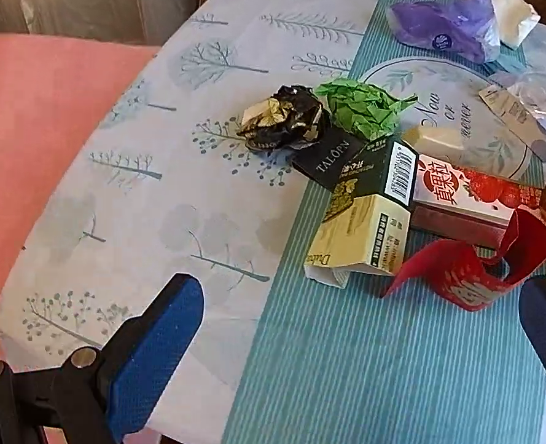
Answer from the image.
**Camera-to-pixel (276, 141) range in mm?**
313

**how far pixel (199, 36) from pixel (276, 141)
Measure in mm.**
241

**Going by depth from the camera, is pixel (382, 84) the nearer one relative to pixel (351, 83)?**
Nope.

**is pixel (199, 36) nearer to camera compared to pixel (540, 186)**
Nope.

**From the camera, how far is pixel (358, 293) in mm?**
277

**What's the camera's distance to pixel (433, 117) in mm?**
356

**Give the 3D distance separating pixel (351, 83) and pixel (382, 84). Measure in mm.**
80

